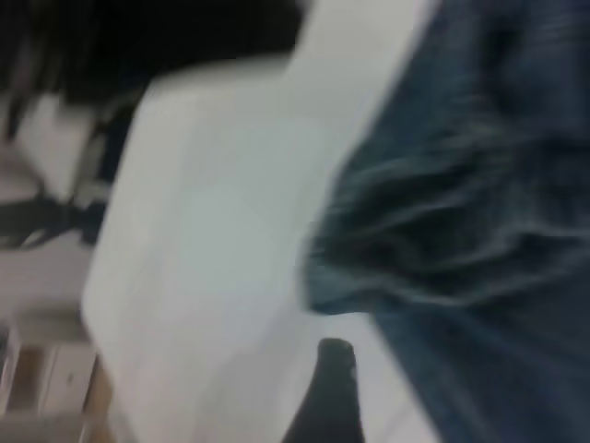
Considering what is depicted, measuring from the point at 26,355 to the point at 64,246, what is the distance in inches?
26.17

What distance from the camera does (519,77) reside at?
0.293 m

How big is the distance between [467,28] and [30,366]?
11.458ft

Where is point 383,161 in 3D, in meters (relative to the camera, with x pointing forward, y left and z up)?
(0.364, -0.061, 0.042)

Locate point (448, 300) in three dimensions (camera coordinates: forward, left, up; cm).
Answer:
(30.4, -8.6, -4.0)

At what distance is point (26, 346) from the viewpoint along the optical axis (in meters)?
3.229

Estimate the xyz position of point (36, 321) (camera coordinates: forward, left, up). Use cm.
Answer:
(348.0, 155.8, -58.6)

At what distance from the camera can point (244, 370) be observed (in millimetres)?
465

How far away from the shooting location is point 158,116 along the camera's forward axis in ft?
2.425

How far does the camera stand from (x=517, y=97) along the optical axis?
0.292 meters

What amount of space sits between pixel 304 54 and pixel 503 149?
23.3 cm

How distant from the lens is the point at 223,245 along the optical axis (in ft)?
1.744

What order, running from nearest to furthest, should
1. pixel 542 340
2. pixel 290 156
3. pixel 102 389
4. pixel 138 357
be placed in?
pixel 542 340
pixel 290 156
pixel 138 357
pixel 102 389

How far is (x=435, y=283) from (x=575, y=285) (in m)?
0.078

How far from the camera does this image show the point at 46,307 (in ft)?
11.939

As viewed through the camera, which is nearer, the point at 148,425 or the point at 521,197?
the point at 521,197

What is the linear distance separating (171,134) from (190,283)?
0.696 ft

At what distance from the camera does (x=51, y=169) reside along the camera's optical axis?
1855 mm

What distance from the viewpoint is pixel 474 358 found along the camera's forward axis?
0.922 feet

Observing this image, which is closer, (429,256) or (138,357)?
(429,256)

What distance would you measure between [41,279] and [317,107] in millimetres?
3478

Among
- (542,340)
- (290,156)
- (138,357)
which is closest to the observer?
(542,340)
